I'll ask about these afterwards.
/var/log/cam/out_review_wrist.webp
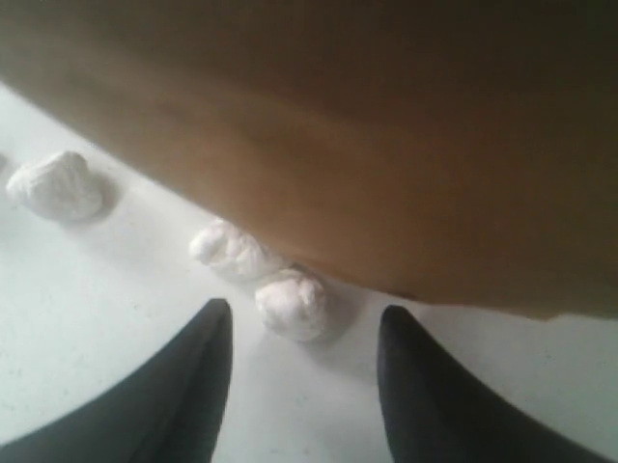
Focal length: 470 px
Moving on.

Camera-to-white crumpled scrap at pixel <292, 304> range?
It's about 5.1 in away.
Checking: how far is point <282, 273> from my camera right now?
It's 5.4 in away.
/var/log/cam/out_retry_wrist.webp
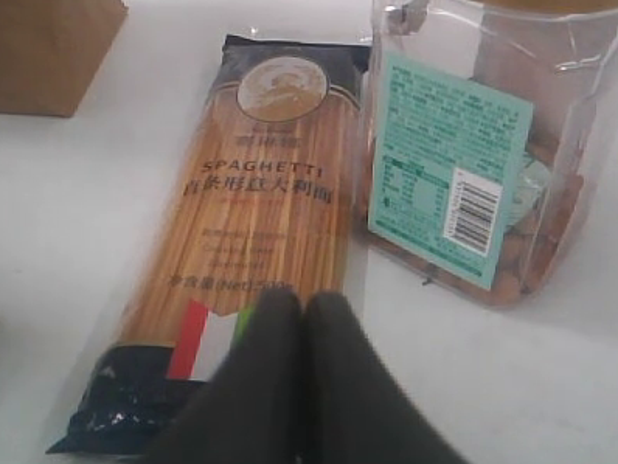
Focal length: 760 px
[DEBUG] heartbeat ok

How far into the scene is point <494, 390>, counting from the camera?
Around 12.6 in.
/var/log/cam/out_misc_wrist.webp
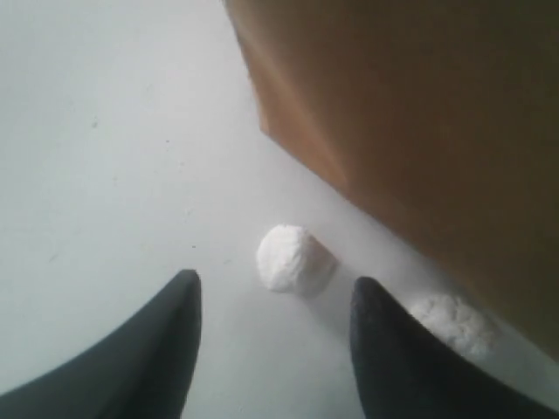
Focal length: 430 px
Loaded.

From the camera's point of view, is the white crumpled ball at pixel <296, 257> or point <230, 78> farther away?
Point <230, 78> is farther.
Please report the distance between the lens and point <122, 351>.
It's about 3.0 in away.
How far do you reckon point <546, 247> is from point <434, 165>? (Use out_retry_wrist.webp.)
roughly 2.6 in
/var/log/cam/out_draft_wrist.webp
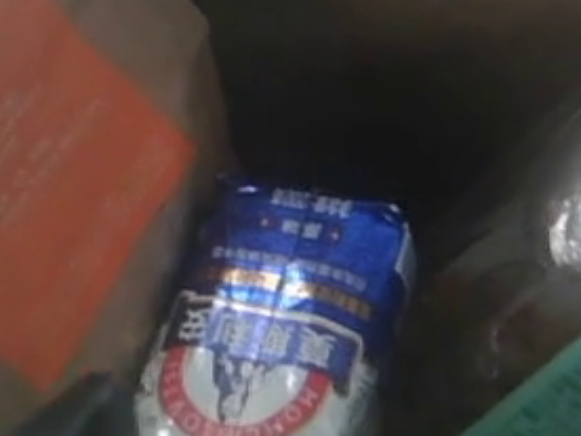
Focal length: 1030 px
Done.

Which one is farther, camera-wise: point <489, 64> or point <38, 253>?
That's point <489, 64>.
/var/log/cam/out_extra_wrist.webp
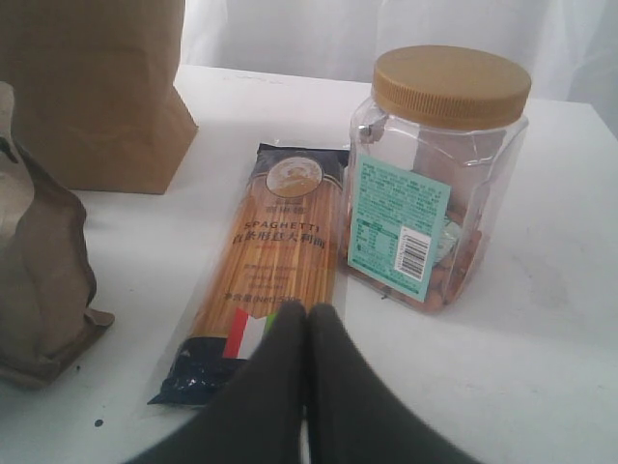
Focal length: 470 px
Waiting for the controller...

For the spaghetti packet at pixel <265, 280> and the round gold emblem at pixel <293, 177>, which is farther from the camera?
The round gold emblem is the farther one.
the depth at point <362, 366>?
I'd estimate 3.5 in.
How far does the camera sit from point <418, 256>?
Roughly 12.6 in from the viewpoint.
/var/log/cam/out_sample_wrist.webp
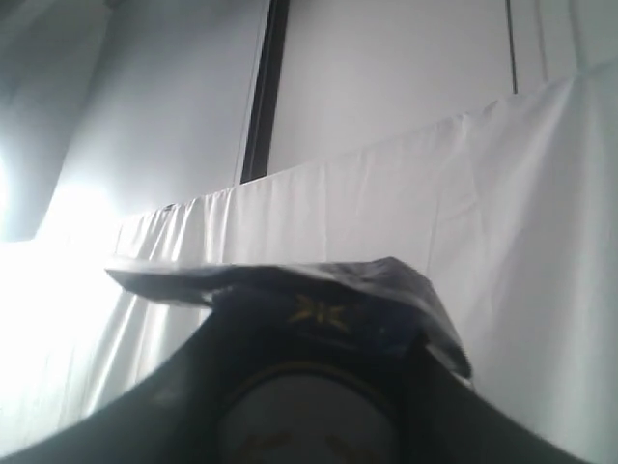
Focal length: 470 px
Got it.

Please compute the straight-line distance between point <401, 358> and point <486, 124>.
The distance is about 24.4 in.
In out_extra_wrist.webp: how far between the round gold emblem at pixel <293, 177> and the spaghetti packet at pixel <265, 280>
5.2 in or so.
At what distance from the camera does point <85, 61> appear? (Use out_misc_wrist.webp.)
6.0 in.
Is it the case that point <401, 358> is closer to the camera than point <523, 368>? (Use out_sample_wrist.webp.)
Yep.
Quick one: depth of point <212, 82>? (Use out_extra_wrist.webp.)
Looks like 28.1 in.
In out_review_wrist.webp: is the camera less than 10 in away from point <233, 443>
Yep.
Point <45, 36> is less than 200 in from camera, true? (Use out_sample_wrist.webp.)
Yep.
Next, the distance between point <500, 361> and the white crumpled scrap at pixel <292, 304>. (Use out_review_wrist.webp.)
Best guess: 2.3 in.
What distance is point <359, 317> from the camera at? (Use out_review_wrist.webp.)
5.3 in or so.
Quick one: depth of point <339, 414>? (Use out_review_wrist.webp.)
Close to 5.1 in.
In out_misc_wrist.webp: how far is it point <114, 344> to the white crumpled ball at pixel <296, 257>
roughly 2.4 in
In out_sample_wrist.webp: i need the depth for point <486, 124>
Point <486, 124> sits about 25.6 in away.
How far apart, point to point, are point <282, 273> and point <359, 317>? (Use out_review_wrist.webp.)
They're about 1.0 in apart.
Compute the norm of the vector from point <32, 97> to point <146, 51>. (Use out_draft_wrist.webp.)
It comes to 1.3 in.
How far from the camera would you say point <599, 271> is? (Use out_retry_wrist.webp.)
Roughly 14.7 in from the viewpoint.
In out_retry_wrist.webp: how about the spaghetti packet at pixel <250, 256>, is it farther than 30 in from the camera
Nope.
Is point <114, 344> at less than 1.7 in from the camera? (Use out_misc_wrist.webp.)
Nope.
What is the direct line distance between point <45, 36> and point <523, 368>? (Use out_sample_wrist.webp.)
Looks like 107.1 in.
